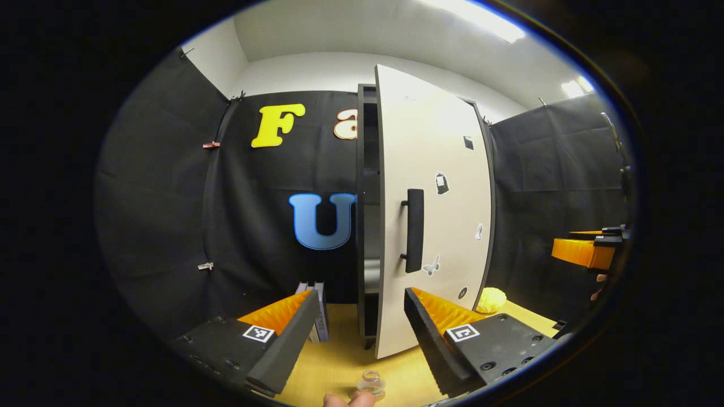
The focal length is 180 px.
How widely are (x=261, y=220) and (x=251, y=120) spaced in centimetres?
64.6

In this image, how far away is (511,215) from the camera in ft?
2.622

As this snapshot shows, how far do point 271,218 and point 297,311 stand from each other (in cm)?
78.2

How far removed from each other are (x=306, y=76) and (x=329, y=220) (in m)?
1.087

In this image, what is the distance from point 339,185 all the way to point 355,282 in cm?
54.6

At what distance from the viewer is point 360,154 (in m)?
0.407

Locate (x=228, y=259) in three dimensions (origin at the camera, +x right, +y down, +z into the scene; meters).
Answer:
(-0.688, 0.313, 0.713)

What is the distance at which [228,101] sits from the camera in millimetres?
719

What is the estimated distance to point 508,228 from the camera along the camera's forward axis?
80.5cm

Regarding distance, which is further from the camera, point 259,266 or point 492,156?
point 492,156

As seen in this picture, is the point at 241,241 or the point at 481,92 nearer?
the point at 241,241

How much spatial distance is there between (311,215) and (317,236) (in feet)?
0.380

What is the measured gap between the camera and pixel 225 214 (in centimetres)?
73.4

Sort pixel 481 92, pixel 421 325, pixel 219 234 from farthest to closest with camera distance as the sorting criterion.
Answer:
pixel 481 92, pixel 219 234, pixel 421 325

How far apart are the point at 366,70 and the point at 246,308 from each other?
6.196ft

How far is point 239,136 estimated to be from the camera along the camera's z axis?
0.764 m

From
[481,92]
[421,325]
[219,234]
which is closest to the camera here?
[421,325]

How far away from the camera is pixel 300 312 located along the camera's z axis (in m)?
0.103

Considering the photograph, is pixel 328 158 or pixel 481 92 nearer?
pixel 328 158

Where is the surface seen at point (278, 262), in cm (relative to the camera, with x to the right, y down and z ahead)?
(-40.5, 31.1, 77.8)

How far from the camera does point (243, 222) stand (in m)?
0.757

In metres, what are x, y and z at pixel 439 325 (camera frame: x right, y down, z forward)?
(0.047, 0.082, 0.078)

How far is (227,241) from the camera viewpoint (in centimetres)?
72.3
